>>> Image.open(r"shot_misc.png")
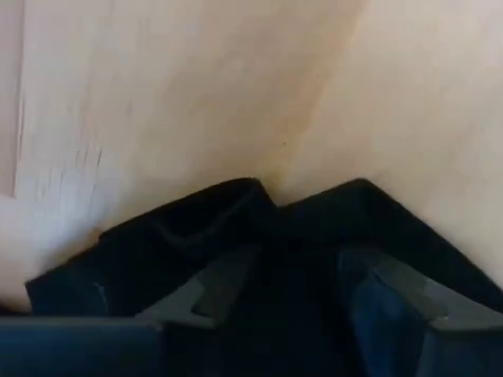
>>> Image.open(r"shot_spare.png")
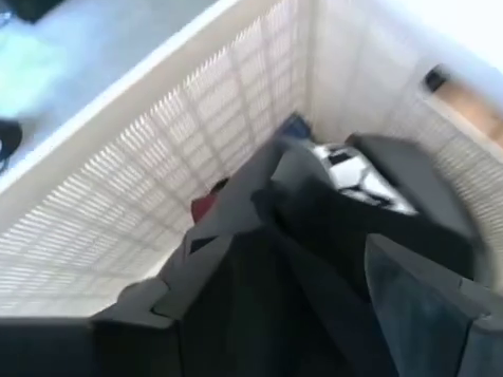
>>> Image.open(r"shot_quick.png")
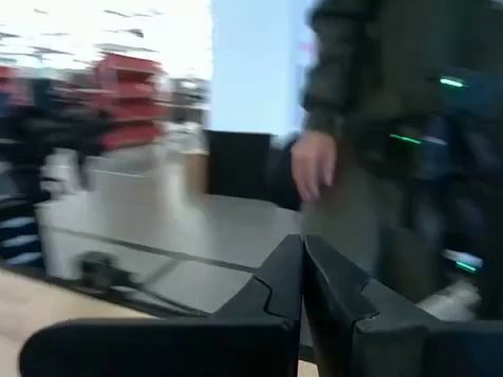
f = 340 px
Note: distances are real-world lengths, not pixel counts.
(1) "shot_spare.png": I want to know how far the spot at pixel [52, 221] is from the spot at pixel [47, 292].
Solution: roughly 7.8 centimetres
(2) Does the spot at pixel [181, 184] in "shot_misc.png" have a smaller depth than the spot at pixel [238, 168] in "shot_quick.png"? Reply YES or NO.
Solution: YES
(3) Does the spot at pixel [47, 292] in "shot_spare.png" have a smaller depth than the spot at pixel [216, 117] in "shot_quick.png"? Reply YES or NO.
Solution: YES
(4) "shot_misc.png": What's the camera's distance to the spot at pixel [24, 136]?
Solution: roughly 11.0 centimetres
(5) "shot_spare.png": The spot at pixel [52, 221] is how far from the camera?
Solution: roughly 21.8 centimetres
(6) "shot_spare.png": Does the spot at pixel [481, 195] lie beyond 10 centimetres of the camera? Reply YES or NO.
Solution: YES
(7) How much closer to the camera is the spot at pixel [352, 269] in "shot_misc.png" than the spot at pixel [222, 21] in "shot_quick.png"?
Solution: 302.7 centimetres
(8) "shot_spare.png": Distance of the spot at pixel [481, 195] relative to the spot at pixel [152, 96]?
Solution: roughly 23.9 centimetres
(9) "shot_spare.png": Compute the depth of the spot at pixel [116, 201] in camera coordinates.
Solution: roughly 25.1 centimetres
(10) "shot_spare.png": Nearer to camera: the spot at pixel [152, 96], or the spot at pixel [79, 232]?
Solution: the spot at pixel [152, 96]
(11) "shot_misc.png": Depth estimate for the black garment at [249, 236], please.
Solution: roughly 9.8 centimetres
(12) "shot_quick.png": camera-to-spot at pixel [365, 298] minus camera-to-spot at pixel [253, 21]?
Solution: roughly -294.7 centimetres
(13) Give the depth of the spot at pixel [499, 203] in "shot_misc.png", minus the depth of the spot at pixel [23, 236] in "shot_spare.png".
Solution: -11.0 centimetres
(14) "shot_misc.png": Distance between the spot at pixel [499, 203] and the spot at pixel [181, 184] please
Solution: roughly 9.9 centimetres
